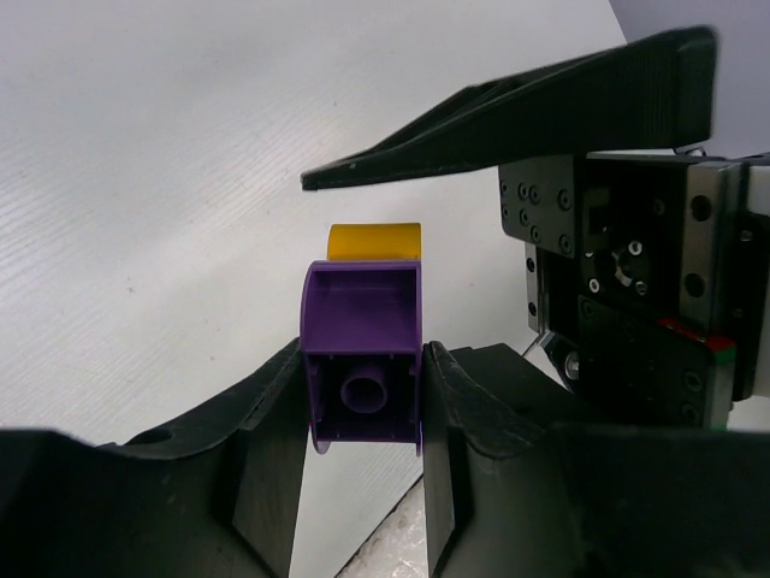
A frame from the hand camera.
What's the span of the purple lego along its longest direction? Give it in cm. Reply in plain English.
=> The true length of the purple lego, not its pixel size, is 5.2 centimetres.
What gripper opening do I need for the purple lego? Give it in cm. Reply in plain English.
=> To fit around the purple lego, the fingers should spread 3.1 centimetres.
How far into the scene is the purple lego, counting from the camera? Give it in cm. Reply in plain English.
=> The purple lego is at a depth of 13.0 centimetres.
